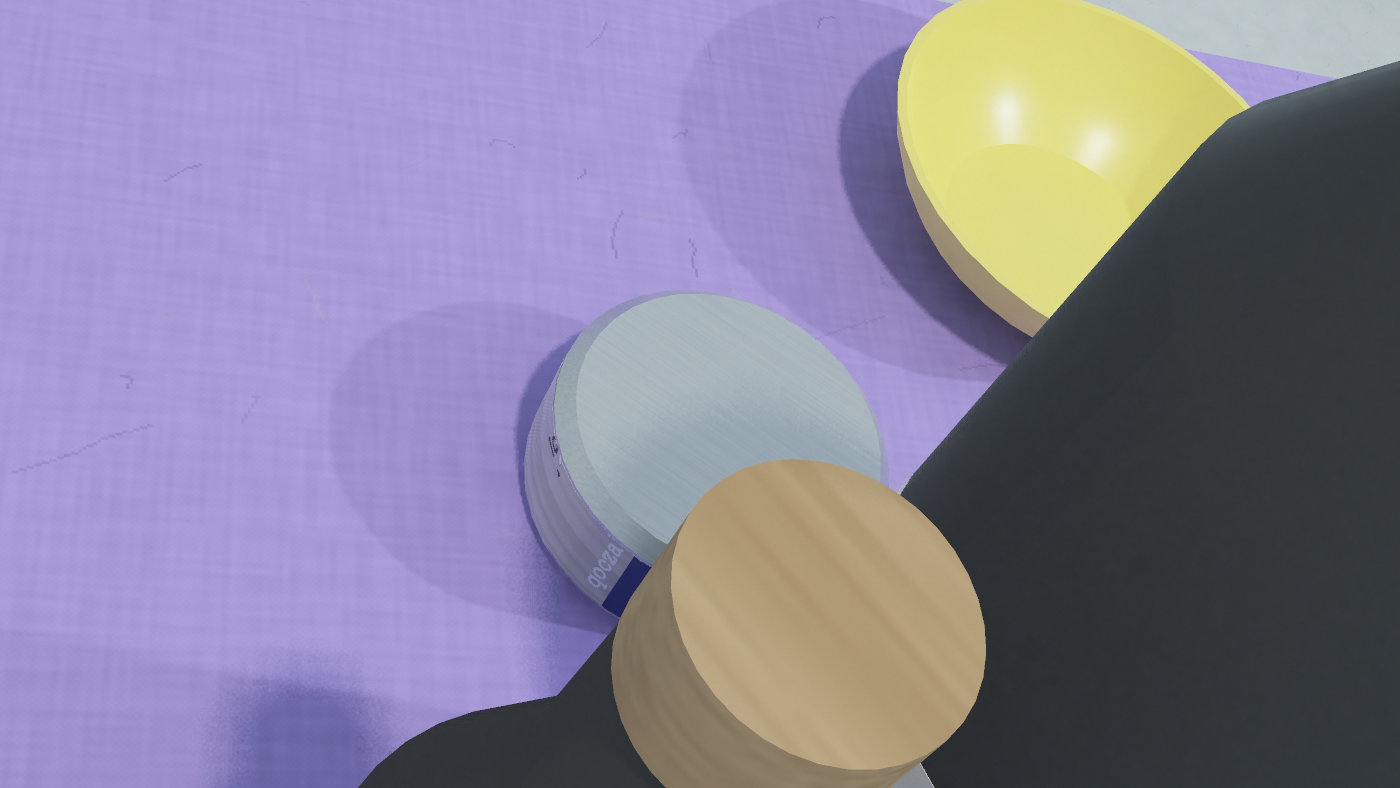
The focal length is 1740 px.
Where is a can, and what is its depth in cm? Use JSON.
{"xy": [678, 427], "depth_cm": 40.6}
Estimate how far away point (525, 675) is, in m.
0.40
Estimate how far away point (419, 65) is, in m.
0.49
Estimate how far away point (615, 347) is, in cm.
41.2
